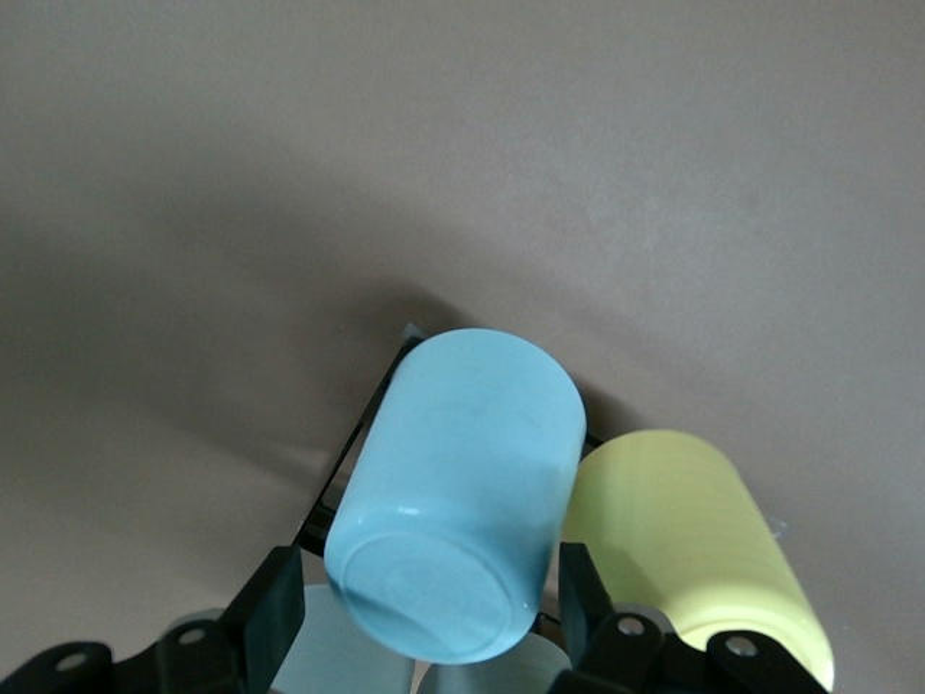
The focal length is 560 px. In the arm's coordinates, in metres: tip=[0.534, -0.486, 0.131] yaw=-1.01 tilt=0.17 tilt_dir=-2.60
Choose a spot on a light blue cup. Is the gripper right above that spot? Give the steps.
Light blue cup: at (455, 479)
Going straight down, the gripper lands at: (431, 565)
Error right in the image ≈ 0.008 m
Error up in the image ≈ 0.034 m
Image right, in the arm's axes = (cos(yaw), sin(yaw)) = (cos(-1.01), sin(-1.01)) = (0.532, -0.847)
Image up, in the arm's axes = (-sin(yaw), cos(yaw)) = (0.847, 0.532)
Move = error right × image right + error up × image up = 0.008 × (0.532, -0.847) + 0.034 × (0.847, 0.532) = (0.033, 0.011) m
Target = tip + move = (0.534, -0.486) + (0.033, 0.011) = (0.567, -0.475) m
Distance to move = √(0.033² + 0.011²) = 0.035 m
Lined up (within 0.02 m)? 0.035 ≥ 0.02, so no
